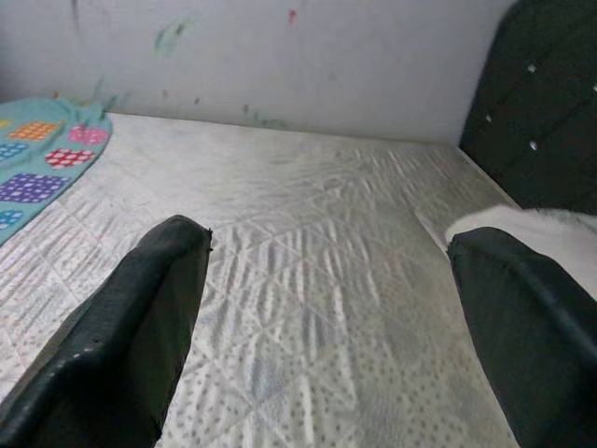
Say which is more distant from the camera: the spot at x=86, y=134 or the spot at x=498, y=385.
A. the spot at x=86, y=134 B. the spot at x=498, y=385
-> A.
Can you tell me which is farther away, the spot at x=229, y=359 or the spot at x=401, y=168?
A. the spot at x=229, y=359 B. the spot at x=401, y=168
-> B.
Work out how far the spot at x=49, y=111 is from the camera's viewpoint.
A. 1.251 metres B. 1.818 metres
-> A.
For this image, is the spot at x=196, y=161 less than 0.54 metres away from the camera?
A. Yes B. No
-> B.
